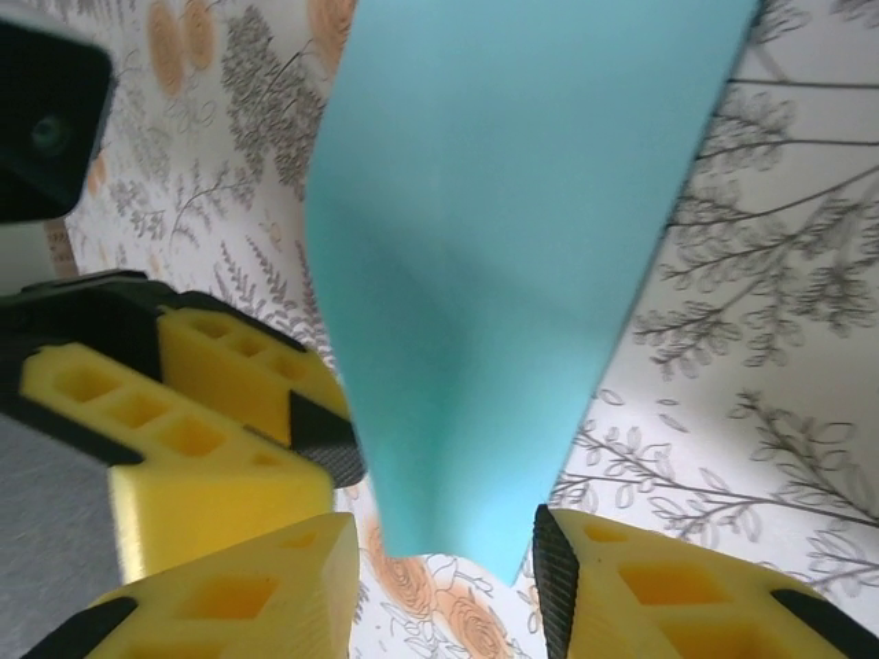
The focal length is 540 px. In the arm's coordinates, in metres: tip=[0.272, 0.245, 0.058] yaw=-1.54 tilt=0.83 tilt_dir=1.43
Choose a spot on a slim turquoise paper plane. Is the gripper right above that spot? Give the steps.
Slim turquoise paper plane: at (508, 144)
Going straight down, the gripper lands at: (598, 438)
Gap right in the image ≈ -0.027 m
Gap up in the image ≈ 0.066 m
Image right, in the arm's axes = (cos(yaw), sin(yaw)) = (cos(-1.54), sin(-1.54)) = (0.031, -1.000)
Image up, in the arm's axes = (-sin(yaw), cos(yaw)) = (1.000, 0.031)
Move = gap right × image right + gap up × image up = -0.027 × (0.031, -1.000) + 0.066 × (1.000, 0.031) = (0.065, 0.029) m
Target = tip + move = (0.272, 0.245) + (0.065, 0.029) = (0.337, 0.274) m
Length of the move = √(0.065² + 0.029²) = 0.071 m
Lined up (within 0.02 m)? 0.071 ≥ 0.02, so no
